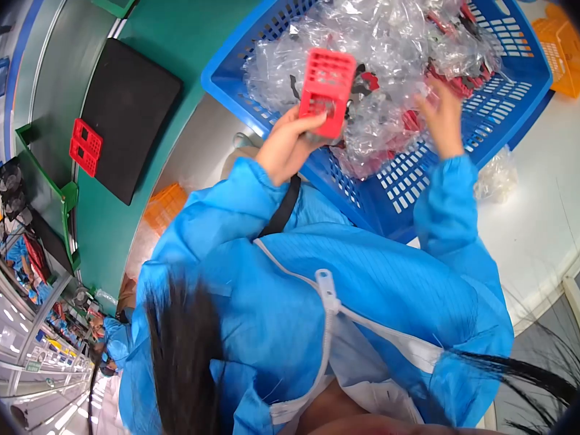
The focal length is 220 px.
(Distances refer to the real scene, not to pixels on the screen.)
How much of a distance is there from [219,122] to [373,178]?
0.731 metres

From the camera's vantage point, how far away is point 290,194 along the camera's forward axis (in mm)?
383

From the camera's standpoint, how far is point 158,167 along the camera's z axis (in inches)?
17.74

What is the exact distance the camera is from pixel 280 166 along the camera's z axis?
0.960ft

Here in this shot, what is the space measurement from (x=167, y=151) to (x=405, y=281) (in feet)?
1.634

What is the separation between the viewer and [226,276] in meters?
0.189

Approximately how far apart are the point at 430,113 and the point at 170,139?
49.8 centimetres

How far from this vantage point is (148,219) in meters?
0.973

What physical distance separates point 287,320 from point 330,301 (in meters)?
0.031

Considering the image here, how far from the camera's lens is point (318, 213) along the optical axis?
0.357 m

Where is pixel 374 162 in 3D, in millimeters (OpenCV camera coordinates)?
(247, -159, 604)

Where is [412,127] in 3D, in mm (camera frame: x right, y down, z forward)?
(345, -251, 520)

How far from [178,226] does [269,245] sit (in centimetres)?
14.1

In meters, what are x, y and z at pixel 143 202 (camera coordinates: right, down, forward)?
(-0.389, -0.039, 0.502)

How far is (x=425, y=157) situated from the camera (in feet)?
1.541

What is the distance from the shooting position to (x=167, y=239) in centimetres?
28.3

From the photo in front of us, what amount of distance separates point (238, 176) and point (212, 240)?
0.290 feet

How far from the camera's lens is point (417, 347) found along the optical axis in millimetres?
95
